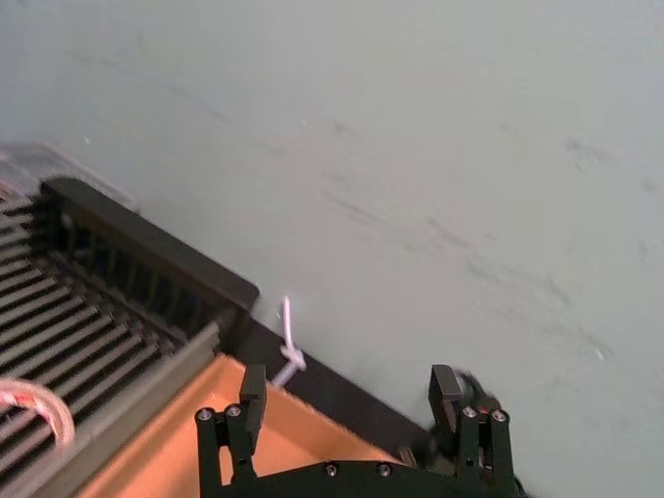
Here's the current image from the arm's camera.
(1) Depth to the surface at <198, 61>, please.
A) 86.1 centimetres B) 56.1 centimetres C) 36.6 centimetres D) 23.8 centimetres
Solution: C
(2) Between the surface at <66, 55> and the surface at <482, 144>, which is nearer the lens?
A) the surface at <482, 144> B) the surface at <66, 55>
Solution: A
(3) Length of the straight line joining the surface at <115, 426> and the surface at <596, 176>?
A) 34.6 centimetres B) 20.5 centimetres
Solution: A
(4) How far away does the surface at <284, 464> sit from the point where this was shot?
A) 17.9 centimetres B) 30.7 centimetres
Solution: B
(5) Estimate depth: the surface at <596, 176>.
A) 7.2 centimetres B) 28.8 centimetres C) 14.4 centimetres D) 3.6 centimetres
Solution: B
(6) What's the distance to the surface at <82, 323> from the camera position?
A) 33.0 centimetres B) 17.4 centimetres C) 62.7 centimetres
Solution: A
